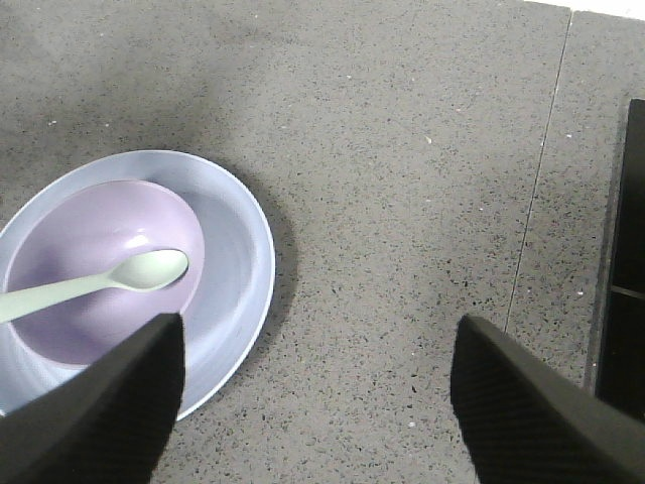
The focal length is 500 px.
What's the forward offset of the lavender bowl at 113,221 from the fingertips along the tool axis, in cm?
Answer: 26.3cm
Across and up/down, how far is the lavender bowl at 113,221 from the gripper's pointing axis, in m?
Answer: 0.159m to the left and 0.064m down
